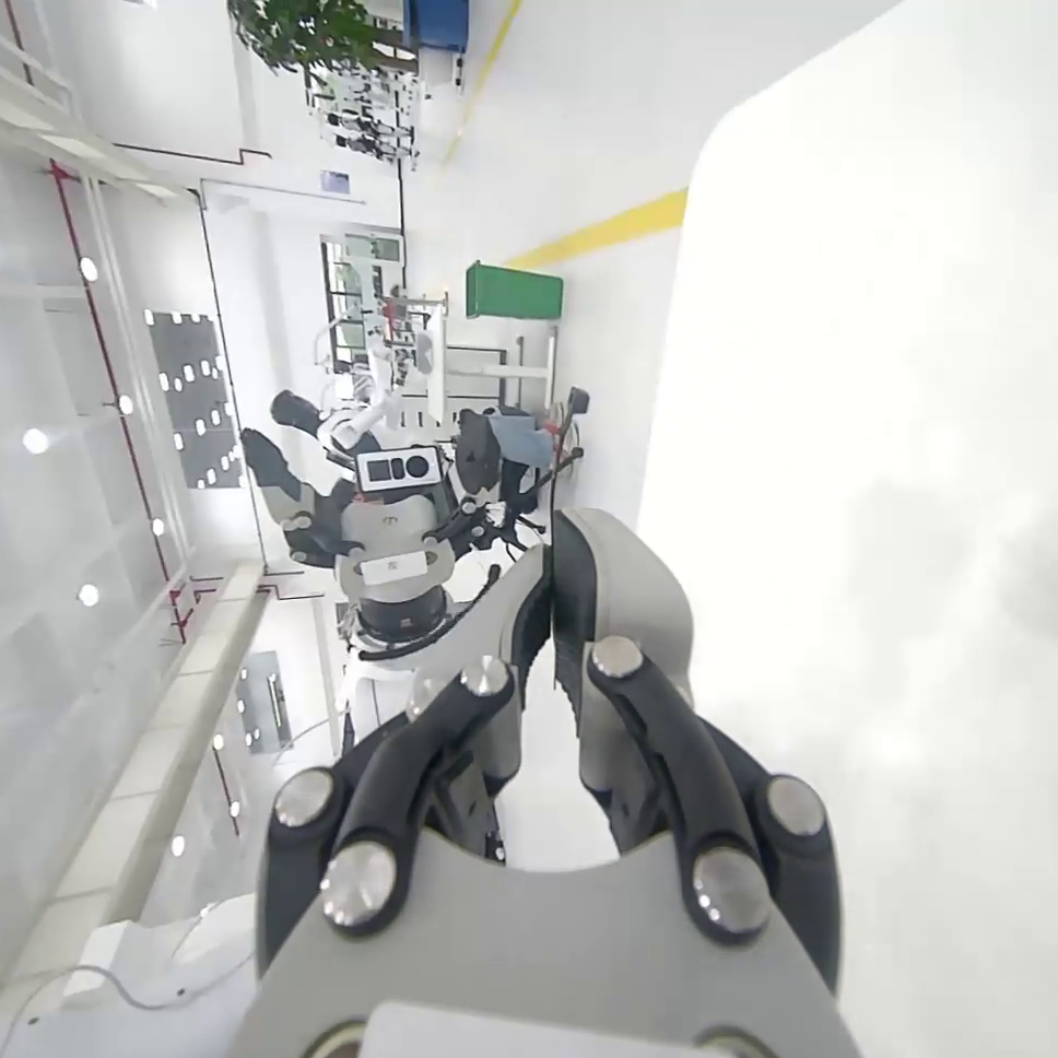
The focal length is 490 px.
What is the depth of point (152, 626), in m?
5.618
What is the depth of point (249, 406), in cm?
611.9
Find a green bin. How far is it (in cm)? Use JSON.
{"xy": [494, 290], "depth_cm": 238.3}
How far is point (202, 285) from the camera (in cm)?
574.6
